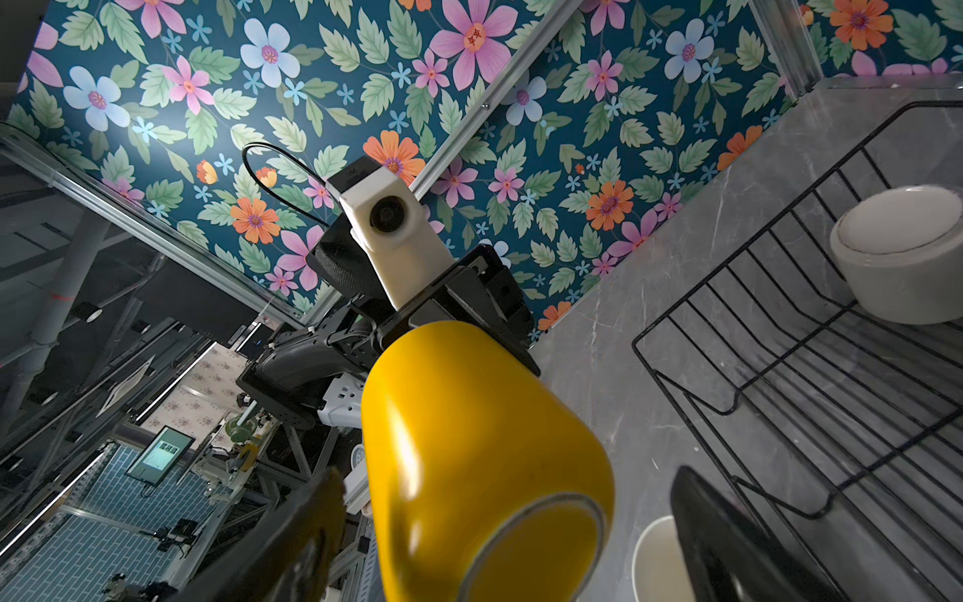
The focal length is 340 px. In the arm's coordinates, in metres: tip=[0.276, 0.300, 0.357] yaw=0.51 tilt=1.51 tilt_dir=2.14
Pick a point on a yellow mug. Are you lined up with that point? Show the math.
Yellow mug: pixel (470, 442)
Spot straight below the gripper: (583, 542)
Offset right in the image ≈ -0.001 m
Offset up in the image ≈ 0.007 m
Image right, in the arm's axes = (cos(yaw), sin(yaw)) = (cos(0.51), sin(0.51)) = (0.873, 0.488)
Image up, in the arm's axes = (-sin(yaw), cos(yaw)) = (-0.488, 0.873)
Move = offset right * image right + offset up * image up = -0.001 * (0.873, 0.488) + 0.007 * (-0.488, 0.873) = (-0.004, 0.006) m
New position = tip + move = (0.276, 0.300) + (-0.004, 0.006) = (0.272, 0.306) m
Distance to move = sqrt((-0.004)^2 + 0.006^2) = 0.007 m
Lined up (within 0.02 m)? 0.007 < 0.02, so yes
